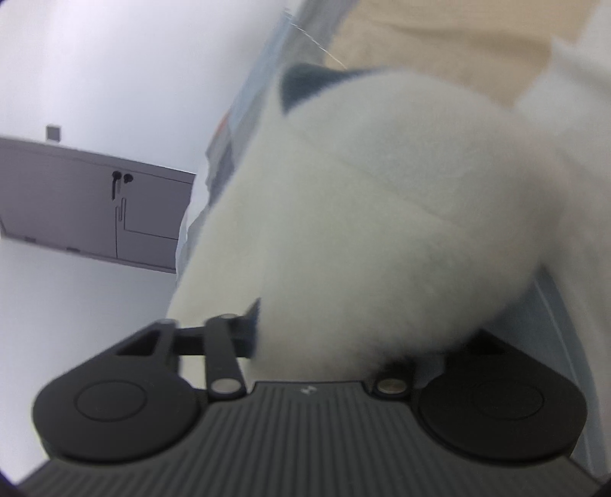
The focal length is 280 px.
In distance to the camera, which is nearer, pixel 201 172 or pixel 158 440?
pixel 158 440

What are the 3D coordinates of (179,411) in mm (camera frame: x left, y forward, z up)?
(26, 45, -35)

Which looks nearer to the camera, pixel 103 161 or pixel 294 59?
pixel 294 59

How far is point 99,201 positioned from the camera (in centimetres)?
126.5

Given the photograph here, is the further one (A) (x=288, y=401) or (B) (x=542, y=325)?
(B) (x=542, y=325)

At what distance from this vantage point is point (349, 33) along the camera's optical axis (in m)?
0.230

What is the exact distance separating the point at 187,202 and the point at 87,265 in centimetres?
99.2

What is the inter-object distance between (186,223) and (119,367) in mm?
878

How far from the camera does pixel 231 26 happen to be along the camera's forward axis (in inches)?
31.13

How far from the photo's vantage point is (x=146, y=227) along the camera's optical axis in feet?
4.946

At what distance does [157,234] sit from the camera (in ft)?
5.148

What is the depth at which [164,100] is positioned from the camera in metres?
0.966

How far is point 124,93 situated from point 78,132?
334mm

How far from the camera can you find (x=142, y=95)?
2.994 ft

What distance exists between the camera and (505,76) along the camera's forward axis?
0.100 metres

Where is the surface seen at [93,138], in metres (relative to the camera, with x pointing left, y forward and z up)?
(1.009, 0.979, 0.465)

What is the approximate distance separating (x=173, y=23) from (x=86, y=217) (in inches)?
48.60
